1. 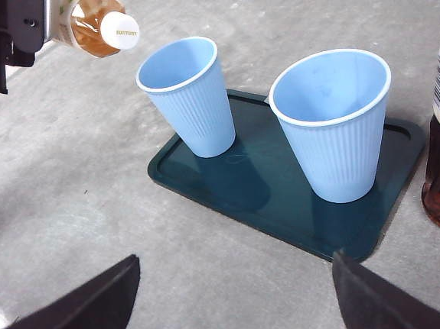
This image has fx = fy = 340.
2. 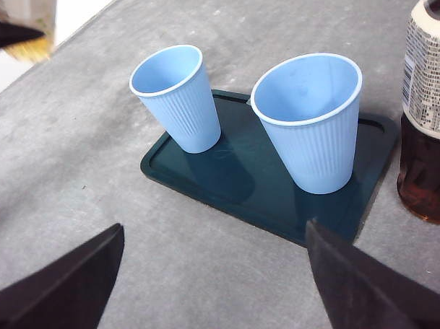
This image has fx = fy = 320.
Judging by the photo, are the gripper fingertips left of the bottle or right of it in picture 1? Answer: Right
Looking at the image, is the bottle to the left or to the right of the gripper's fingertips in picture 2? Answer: Right
